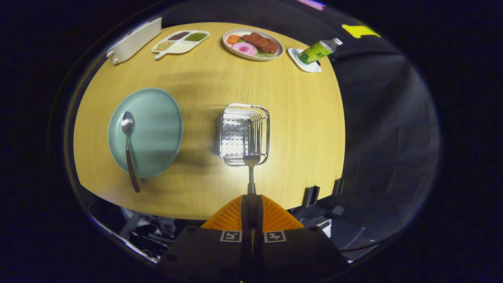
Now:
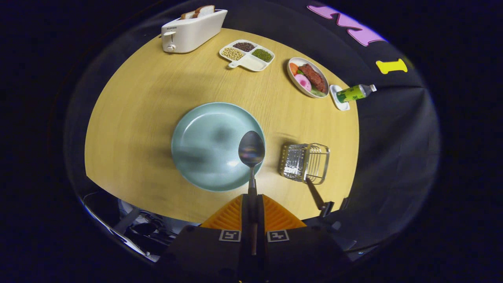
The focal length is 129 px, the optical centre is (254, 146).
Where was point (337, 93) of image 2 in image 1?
[298, 55]
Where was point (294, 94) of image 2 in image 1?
[232, 62]
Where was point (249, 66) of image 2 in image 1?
[177, 50]
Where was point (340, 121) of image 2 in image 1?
[310, 84]
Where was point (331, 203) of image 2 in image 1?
[317, 187]
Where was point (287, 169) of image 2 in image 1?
[222, 149]
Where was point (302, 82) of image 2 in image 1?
[243, 48]
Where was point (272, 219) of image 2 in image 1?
on the gripper
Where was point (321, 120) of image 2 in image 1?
[276, 84]
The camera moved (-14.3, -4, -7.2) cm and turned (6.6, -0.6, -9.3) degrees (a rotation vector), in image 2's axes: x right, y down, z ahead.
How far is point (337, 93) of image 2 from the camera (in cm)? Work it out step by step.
Same point in image 1: (298, 55)
Lens distortion: too large to triangulate
Estimated depth ~ 42.5 cm
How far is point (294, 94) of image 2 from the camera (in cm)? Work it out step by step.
Same point in image 1: (232, 62)
Lens distortion: too large to triangulate
Estimated depth ~ 36.5 cm
